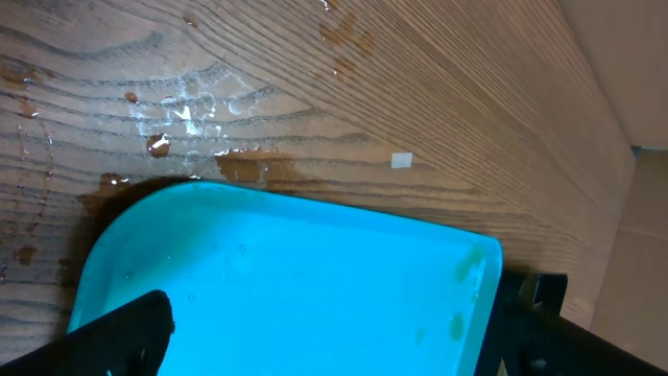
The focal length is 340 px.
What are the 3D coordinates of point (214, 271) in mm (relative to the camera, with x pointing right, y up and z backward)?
(-68, -46, -190)

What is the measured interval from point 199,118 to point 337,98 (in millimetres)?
93

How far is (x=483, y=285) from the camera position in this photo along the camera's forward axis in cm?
39.3

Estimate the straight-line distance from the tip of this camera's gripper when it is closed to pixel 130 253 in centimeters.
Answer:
11.7

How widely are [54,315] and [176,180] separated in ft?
0.258

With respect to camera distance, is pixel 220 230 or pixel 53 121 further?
pixel 220 230

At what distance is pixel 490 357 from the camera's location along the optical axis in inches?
15.43

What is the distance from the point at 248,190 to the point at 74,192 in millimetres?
77

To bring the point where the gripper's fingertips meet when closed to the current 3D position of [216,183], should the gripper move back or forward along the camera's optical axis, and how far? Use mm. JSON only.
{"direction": "forward", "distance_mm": 90}

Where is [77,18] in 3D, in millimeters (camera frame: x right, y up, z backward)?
(-105, 70, -137)

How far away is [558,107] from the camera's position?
478 millimetres

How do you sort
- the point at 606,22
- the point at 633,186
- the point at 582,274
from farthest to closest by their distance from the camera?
the point at 633,186, the point at 582,274, the point at 606,22

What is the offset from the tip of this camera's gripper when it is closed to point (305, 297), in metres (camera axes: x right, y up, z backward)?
(-0.019, -0.041, -0.141)

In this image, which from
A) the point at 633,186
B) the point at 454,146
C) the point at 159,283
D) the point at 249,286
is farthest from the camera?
the point at 633,186

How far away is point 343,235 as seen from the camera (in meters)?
0.249

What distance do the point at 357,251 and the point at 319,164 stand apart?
77mm

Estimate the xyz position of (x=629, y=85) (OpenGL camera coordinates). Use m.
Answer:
(0.486, 0.172, -0.552)

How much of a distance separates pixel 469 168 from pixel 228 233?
259mm

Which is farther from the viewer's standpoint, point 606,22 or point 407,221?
point 606,22

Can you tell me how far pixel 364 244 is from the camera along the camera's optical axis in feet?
0.868

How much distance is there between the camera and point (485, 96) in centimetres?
34.7

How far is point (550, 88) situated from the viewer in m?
0.448

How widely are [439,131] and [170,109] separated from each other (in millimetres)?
227

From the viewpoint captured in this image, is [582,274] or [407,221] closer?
[407,221]

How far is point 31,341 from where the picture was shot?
0.145 metres

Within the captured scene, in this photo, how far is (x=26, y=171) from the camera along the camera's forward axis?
0.135m

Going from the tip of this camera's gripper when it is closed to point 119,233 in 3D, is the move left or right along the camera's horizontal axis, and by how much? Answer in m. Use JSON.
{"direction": "left", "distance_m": 0.095}
